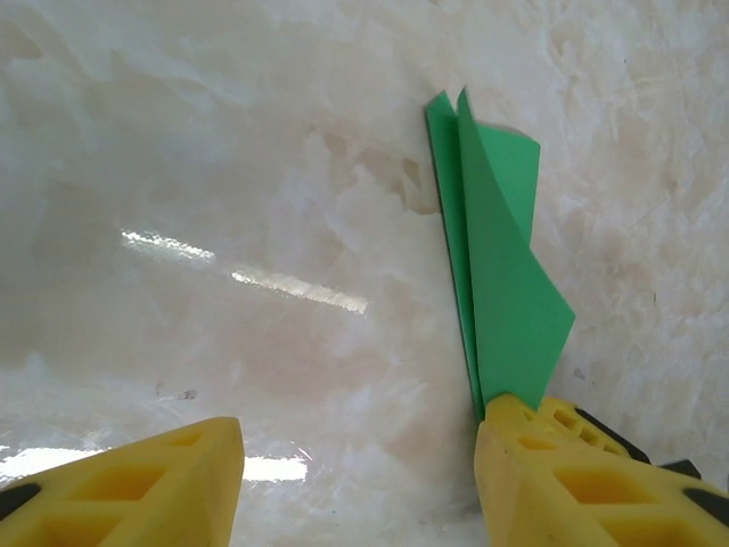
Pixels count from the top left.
Please compute the straight-line distance between the spot at pixel x=698, y=367 and the paper plane @ x=501, y=262. Reply in plain English. -> The Euclidean distance from the spot at pixel x=698, y=367 to the paper plane @ x=501, y=262 measures 29.6 centimetres.
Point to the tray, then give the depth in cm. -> No tray in view, so I can't say.
Estimate the distance between the camera and the spot at pixel x=728, y=160. Reply in plain English. -> The range from the camera to the spot at pixel x=728, y=160 is 35.3 centimetres.
Who's farther from the camera here, the spot at pixel x=694, y=307 or the spot at pixel x=119, y=136? Reply in plain English. -> Out of the spot at pixel x=694, y=307 and the spot at pixel x=119, y=136, the one further from the camera is the spot at pixel x=694, y=307.
